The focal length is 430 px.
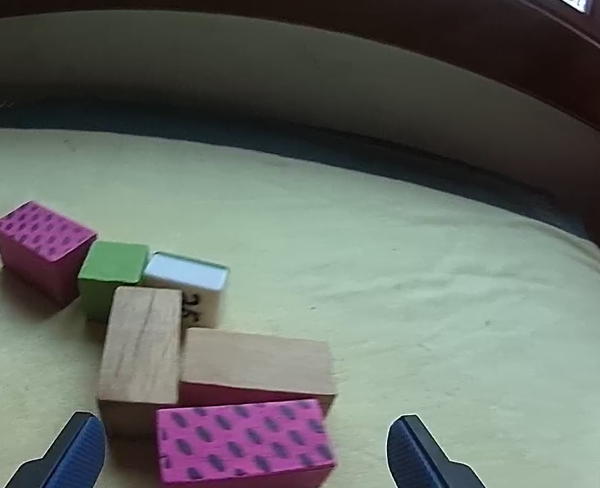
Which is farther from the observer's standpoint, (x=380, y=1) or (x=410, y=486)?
(x=380, y=1)

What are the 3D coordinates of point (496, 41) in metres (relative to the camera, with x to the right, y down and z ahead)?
(0.232, -0.238, 0.418)

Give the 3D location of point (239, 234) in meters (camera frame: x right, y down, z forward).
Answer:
(-0.039, -0.006, 0.272)

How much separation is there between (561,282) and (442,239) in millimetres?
124

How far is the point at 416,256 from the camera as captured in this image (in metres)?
0.297

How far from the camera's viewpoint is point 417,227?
1.089ft

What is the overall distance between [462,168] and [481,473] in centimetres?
38.9

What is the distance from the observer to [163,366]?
0.146 meters

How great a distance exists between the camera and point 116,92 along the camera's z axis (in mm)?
430

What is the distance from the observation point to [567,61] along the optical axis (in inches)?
16.73

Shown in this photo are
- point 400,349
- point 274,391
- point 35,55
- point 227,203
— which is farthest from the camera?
point 35,55

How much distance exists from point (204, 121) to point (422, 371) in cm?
32.2

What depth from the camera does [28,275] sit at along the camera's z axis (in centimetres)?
19.1

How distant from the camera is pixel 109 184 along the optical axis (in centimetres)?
29.0

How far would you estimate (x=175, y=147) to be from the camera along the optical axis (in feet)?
1.161

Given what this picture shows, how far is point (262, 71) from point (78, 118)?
0.199 meters

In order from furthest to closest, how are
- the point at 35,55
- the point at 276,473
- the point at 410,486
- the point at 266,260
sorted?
the point at 35,55, the point at 266,260, the point at 276,473, the point at 410,486

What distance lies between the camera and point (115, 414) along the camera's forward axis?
0.436 ft

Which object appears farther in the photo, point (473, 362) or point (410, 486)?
point (473, 362)

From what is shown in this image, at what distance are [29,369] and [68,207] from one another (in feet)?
0.446

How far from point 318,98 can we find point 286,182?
0.166 meters

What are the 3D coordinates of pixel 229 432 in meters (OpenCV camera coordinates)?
(-0.023, 0.063, 0.130)

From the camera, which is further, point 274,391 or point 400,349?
point 400,349
